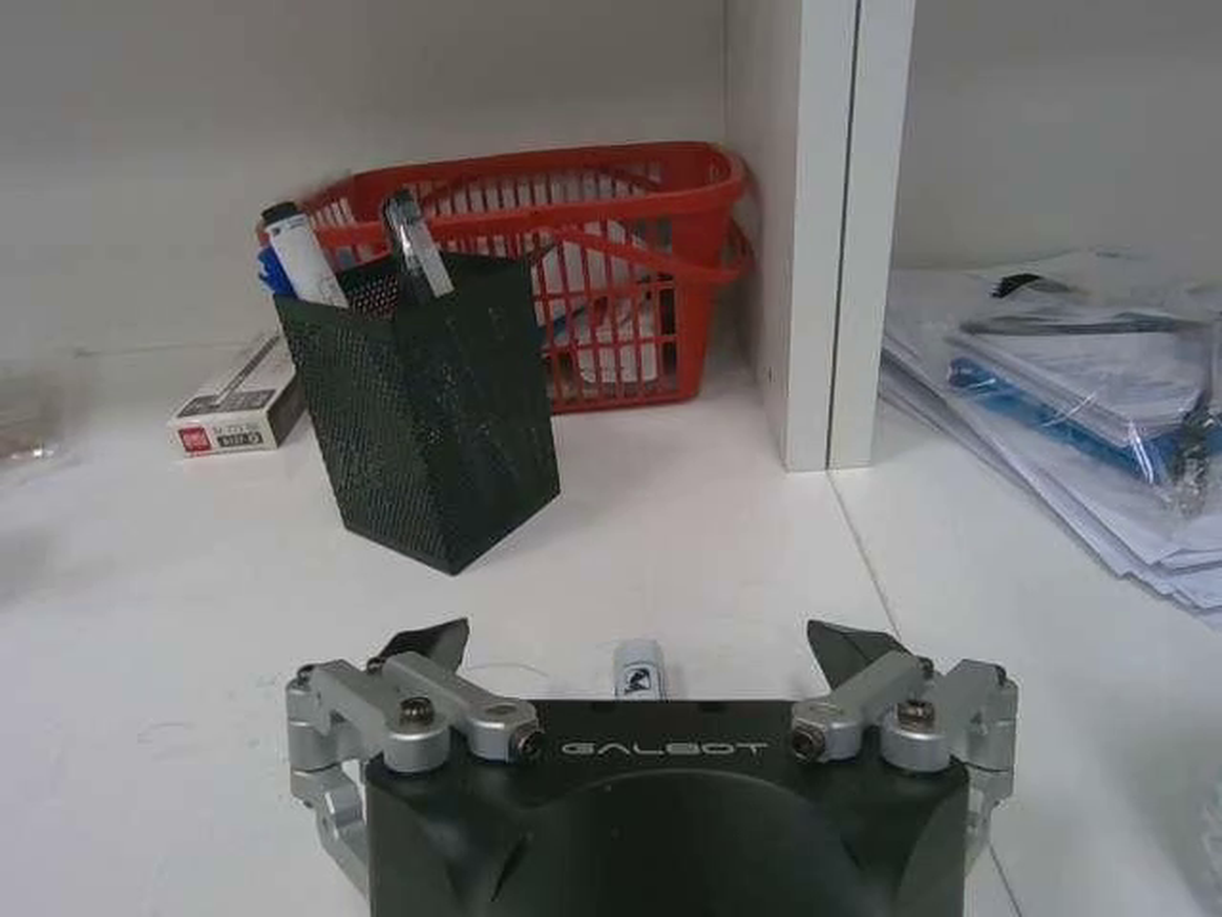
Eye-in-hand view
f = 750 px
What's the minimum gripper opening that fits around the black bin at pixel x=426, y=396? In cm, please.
About 9.8 centimeters

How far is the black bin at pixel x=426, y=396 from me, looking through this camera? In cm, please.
About 27.2 centimeters

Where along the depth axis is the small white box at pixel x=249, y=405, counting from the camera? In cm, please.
About 41.1 centimeters

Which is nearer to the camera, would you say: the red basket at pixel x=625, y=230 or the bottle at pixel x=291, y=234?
The bottle

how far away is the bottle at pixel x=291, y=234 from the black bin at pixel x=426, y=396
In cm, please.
About 7.4 centimeters

